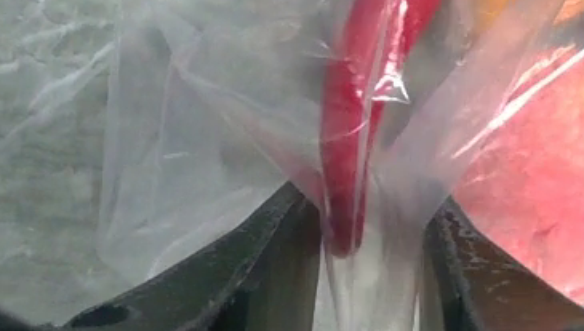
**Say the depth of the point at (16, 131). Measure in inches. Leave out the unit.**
6.7

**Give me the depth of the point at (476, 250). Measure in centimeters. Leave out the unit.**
9.8

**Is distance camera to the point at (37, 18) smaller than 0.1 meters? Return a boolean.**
False

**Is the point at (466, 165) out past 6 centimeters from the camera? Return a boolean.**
True

